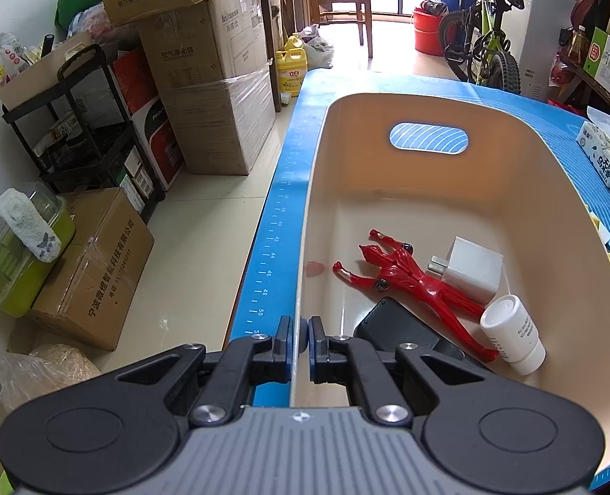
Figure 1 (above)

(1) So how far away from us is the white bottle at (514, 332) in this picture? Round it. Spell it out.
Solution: eighteen centimetres
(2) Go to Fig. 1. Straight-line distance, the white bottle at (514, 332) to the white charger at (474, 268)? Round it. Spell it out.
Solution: seven centimetres
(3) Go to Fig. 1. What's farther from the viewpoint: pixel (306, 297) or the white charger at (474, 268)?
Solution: the white charger at (474, 268)
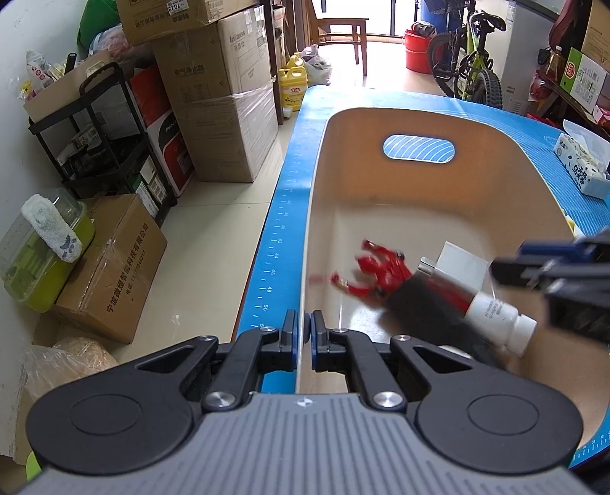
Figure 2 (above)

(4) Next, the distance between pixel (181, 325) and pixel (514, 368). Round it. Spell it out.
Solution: seventy-seven centimetres
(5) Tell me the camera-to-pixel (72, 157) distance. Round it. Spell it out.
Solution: sixty-seven centimetres
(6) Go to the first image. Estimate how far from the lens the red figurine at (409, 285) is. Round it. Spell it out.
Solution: twenty-four centimetres
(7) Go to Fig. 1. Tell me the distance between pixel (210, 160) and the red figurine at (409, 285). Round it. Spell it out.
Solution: ninety-five centimetres
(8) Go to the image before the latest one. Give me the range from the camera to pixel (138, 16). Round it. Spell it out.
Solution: fifty-two centimetres
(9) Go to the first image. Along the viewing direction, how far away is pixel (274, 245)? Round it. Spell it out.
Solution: thirty centimetres
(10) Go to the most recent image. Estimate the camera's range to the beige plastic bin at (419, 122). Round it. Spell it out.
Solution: twenty-five centimetres
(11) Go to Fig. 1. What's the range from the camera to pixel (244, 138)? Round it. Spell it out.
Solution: ninety-seven centimetres
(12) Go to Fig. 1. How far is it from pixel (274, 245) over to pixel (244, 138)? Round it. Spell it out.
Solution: seventy-eight centimetres
